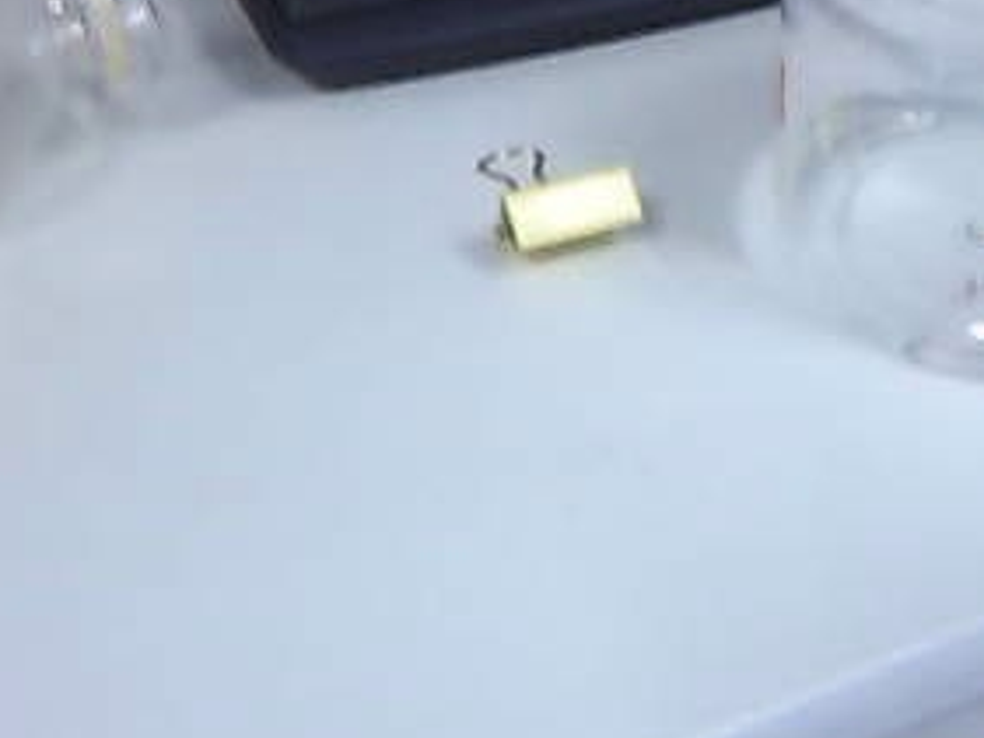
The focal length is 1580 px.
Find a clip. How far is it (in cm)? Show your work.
Location: (562, 215)
Edges: (501, 206), (627, 175)
Span in the image = √((627 − 501)² + (206 − 175)²) = 130 px
Real span ≈ 2.5 cm
Depth = focal length × real span ÷ span in the image = 1580 × 2.5 ÷ 130 = 30.4 cm
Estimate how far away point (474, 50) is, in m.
0.358
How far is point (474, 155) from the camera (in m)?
0.334
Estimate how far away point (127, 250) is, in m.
0.307
